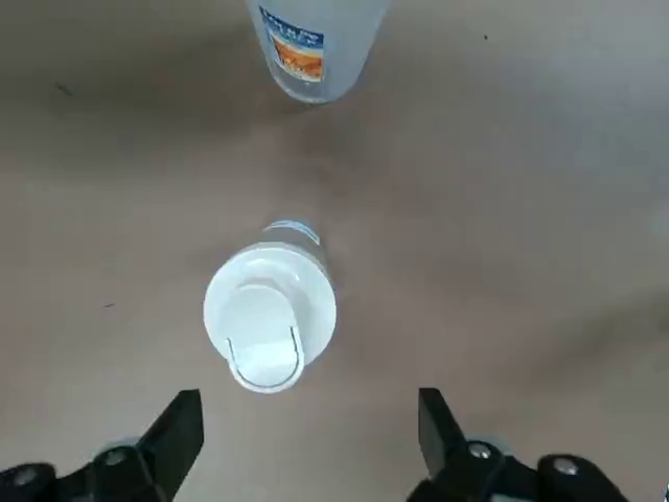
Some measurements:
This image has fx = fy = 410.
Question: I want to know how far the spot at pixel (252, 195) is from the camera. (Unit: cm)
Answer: Close to 39.5cm.

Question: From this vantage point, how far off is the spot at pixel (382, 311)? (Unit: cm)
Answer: 41.9cm from the camera.

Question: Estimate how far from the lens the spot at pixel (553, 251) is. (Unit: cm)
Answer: 42.1cm, roughly.

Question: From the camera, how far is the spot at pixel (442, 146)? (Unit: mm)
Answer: The depth is 400mm.

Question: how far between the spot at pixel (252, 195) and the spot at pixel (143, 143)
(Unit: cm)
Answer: Straight line: 11.2cm.

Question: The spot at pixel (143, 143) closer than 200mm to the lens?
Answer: no

